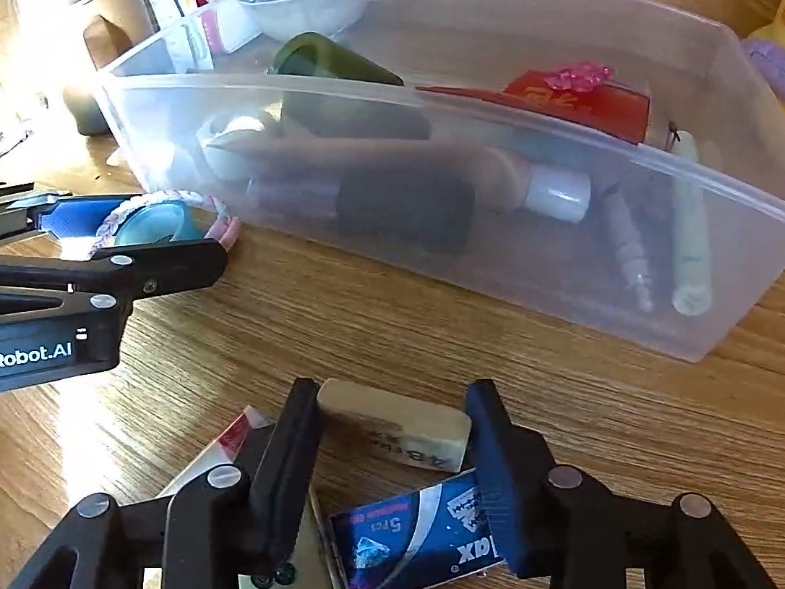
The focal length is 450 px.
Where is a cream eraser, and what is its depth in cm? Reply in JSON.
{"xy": [412, 430], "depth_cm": 10.4}
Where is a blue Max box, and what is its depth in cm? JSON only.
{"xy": [412, 542], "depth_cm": 10.0}
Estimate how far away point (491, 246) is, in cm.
13.2
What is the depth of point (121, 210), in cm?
16.7
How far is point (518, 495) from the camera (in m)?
0.074
